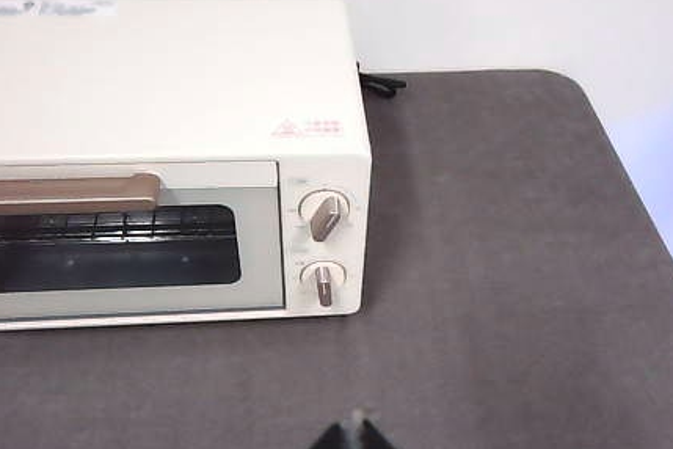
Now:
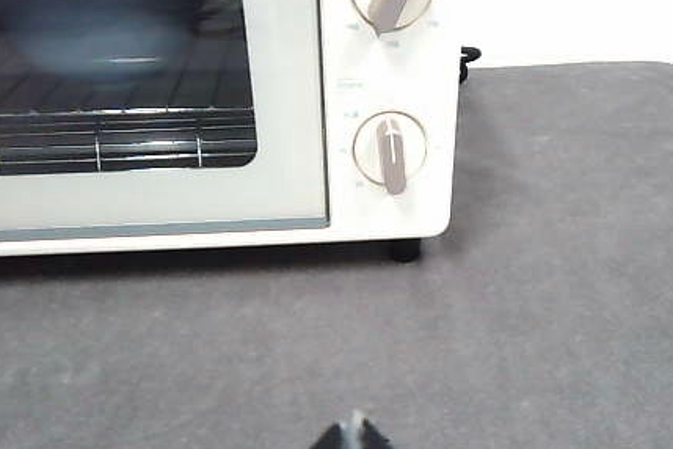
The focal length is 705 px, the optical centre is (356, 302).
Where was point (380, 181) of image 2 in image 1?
[317, 292]
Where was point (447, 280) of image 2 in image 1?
[357, 335]
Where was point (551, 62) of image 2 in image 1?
[467, 67]
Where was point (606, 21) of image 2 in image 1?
[513, 40]
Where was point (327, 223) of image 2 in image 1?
[284, 308]
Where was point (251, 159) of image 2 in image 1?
[235, 280]
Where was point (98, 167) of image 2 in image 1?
[137, 284]
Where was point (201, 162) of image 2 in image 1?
[202, 280]
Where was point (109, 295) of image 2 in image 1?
[141, 347]
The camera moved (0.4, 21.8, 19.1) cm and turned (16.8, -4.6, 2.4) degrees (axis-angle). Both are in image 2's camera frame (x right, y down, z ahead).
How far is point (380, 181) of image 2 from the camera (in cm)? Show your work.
In image 1: (317, 292)
Lens distortion: small
Without the rotation = (317, 292) rotated by (-16.8, 4.6, -2.4) degrees = (378, 504)
Shift in y = 504 - 181 = 323 px
Pixels from centre = 504 - 302 = 202 px
Depth = (focal length * move down - pixels from centre * move ahead) / shift = (705 * 21.8 - 202 * 19.1) / 323 = (15369 - 3858.2) / 323 = 11510.8 / 323 = 35.6 cm
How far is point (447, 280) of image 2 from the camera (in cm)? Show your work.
In image 1: (357, 335)
Lens distortion: small
Without the rotation = (357, 335) rotated by (-16.8, 4.6, -2.4) degrees = (422, 551)
Shift in y = 551 - 280 = 271 px
Pixels from centre = 551 - 302 = 249 px
Depth = (focal length * move down - pixels from centre * move ahead) / shift = (705 * 21.8 - 249 * 19.1) / 271 = (15369 - 4755.9) / 271 = 10613.1 / 271 = 39.2 cm
